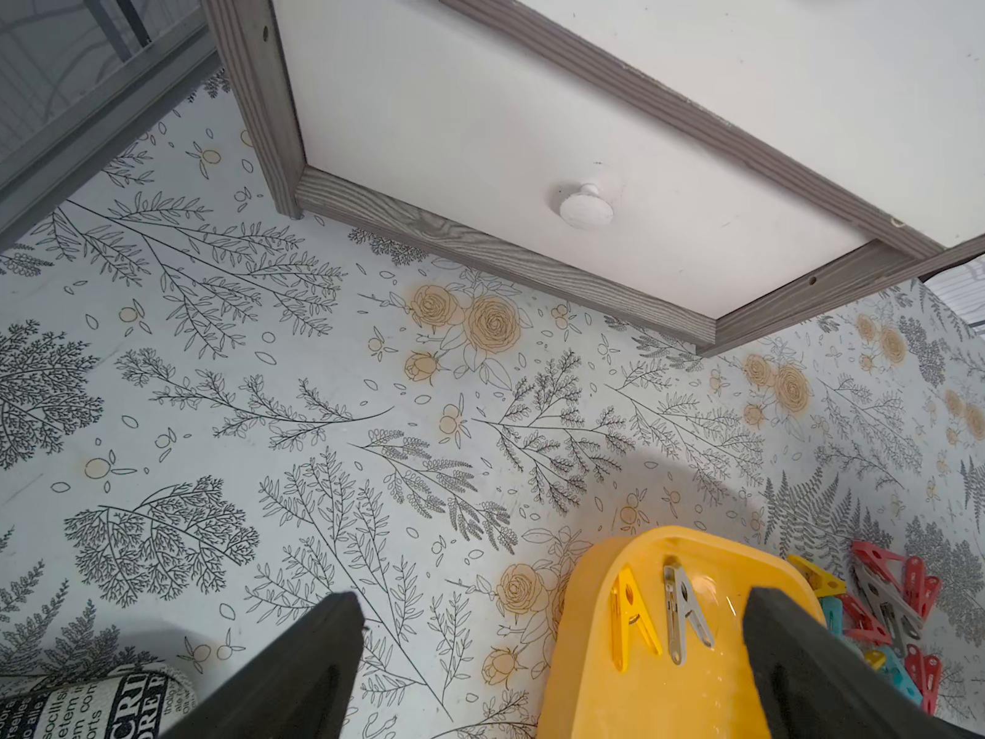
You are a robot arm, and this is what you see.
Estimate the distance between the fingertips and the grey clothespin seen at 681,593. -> 8.9 inches
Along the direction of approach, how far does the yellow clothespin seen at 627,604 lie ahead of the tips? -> 4.4 inches
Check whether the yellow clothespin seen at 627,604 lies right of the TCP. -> Yes
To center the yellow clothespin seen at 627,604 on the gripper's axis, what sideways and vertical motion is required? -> Right 2.0 inches, down 6.1 inches
